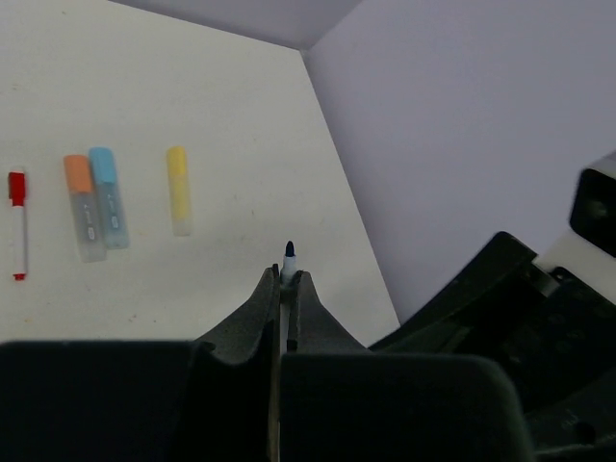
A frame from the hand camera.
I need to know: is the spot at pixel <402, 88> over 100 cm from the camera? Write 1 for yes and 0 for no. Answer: 0
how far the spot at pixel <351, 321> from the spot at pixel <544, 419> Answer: about 52.5 cm
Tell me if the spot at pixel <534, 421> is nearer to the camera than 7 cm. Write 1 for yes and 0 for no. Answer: 0
